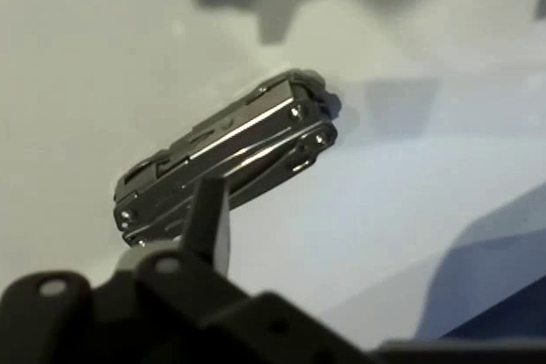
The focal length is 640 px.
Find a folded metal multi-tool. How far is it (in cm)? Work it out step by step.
Location: (223, 156)
Opposite edges: (120, 231), (333, 93)
Span in pixels = sqrt((333 - 120)^2 + (231 - 93)^2) = 254 px
Physical span: about 9.7 cm
Depth = focal length * physical span / span in pixels = 640 * 9.7 / 254 = 24.4 cm
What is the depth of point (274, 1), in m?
0.21
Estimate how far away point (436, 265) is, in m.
0.34
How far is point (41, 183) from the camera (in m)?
0.26
